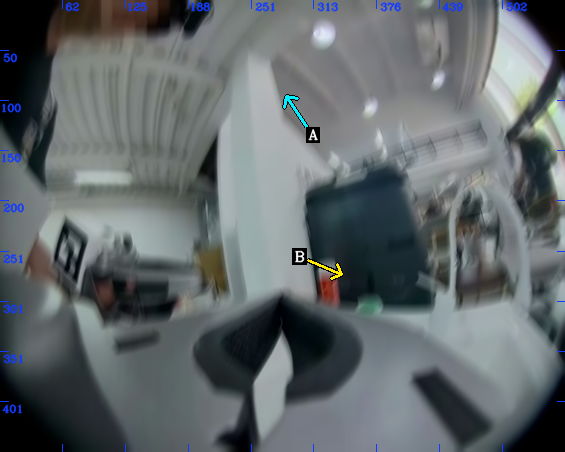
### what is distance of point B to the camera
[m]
~0.576 m

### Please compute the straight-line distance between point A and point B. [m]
~4.878 m

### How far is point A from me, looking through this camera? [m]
~3.225 m

